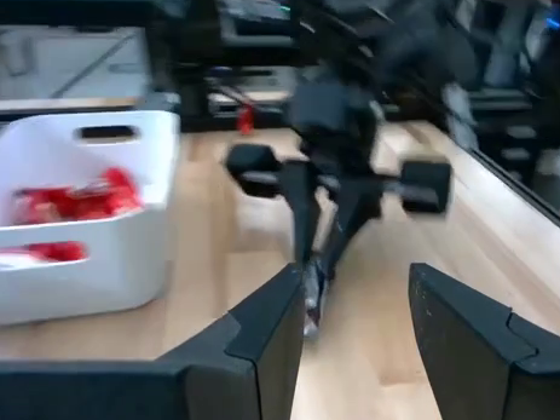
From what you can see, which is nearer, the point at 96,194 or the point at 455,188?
the point at 96,194

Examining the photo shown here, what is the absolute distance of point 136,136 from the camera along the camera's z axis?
0.412 m

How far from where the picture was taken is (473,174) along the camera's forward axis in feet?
1.471

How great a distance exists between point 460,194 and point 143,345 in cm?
33.8

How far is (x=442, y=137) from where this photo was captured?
0.546 meters

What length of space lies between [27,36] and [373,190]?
529.5 cm

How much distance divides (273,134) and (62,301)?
0.352m

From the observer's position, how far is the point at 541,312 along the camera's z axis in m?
0.267

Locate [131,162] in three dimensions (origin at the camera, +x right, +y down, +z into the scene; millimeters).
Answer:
(-149, -48, 414)

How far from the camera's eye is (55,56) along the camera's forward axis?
4.104m

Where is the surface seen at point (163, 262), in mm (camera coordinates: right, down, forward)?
(-83, 38, 295)

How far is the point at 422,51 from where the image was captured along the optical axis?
27.3cm

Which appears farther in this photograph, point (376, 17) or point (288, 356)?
point (376, 17)

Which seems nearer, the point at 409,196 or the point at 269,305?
the point at 269,305

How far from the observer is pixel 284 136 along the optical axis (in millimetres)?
548

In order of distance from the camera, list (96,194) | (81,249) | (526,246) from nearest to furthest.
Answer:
(81,249) < (526,246) < (96,194)

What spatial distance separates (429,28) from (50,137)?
34.9 cm

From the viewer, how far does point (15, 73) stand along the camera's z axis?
368.9 centimetres

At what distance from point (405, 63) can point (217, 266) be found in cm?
21.7

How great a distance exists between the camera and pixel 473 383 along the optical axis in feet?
0.219

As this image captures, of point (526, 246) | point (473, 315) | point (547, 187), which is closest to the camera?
point (473, 315)

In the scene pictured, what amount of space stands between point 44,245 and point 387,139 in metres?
0.429

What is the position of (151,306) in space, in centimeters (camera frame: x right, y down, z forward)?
(-9.1, 6.9, 29.1)
